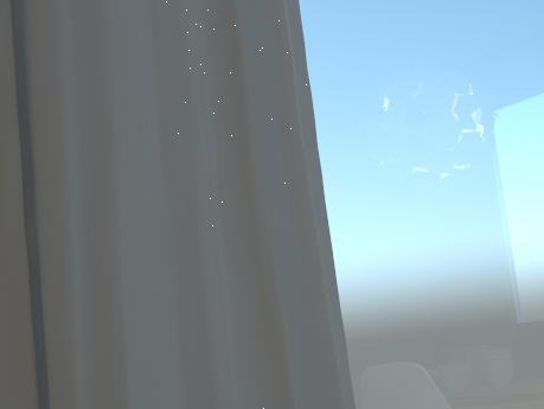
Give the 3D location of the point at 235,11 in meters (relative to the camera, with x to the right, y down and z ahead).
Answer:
(-0.04, -0.23, 1.26)

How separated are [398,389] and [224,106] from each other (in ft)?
1.74

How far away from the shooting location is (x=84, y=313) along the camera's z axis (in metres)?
1.09

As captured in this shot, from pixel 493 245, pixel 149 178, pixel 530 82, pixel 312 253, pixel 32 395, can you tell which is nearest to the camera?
pixel 32 395

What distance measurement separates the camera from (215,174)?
3.99 feet

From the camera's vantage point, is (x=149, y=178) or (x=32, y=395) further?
(x=149, y=178)

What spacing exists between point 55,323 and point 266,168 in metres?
0.34

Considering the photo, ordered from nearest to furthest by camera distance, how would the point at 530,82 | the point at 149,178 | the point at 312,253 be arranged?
the point at 149,178 → the point at 312,253 → the point at 530,82

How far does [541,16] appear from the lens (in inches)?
71.8

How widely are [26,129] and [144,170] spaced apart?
135mm

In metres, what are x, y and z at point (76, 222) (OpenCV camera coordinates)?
(-0.20, 0.02, 1.10)

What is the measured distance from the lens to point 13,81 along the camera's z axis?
3.68ft

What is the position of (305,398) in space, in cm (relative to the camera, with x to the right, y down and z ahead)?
(4, 22, 124)

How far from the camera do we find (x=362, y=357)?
4.92ft

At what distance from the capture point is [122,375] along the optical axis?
3.53 feet

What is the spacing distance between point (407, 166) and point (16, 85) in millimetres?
646

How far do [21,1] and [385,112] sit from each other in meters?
0.63

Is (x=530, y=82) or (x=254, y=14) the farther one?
(x=530, y=82)

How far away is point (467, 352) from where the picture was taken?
160 centimetres

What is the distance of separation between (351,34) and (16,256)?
70 centimetres

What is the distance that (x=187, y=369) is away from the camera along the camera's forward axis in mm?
1144

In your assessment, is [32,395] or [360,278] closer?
[32,395]

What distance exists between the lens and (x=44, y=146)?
1109mm
